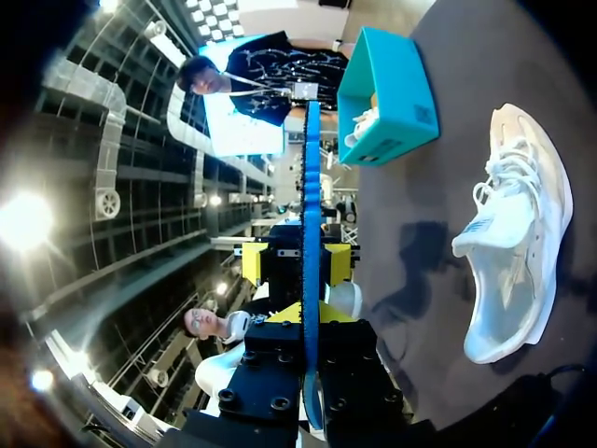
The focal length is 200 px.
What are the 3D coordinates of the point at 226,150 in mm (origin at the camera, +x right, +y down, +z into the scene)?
(-745, -686, 1503)

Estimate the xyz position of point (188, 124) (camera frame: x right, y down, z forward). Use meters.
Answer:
(-3.437, -2.936, 4.137)

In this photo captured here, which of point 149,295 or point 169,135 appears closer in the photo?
point 149,295

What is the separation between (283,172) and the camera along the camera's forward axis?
6.73 m

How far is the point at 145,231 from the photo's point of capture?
3610mm

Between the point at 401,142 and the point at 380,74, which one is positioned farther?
the point at 401,142

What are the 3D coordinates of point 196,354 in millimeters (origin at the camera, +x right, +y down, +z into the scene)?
(-3523, 3813, 4338)

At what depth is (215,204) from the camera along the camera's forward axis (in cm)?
598.9

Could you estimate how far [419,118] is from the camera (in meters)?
0.29

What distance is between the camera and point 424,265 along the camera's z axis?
0.38 metres

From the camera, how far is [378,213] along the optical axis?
664 millimetres

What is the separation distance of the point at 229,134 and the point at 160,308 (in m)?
4.83

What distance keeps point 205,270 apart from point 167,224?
1998 mm

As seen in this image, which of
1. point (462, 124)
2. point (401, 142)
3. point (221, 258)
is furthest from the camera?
point (221, 258)

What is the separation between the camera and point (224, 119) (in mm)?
1293

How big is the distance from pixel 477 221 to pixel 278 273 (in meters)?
0.20

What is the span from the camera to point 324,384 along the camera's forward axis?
5.4 cm

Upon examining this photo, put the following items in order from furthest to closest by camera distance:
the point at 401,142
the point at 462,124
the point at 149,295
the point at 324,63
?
1. the point at 149,295
2. the point at 324,63
3. the point at 401,142
4. the point at 462,124

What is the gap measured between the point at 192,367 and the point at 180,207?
4.90 metres

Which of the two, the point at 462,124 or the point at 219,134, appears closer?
the point at 462,124

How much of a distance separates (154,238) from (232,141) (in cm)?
429.4

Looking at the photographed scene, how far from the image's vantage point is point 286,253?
200 mm

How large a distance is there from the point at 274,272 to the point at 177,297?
19.103 feet
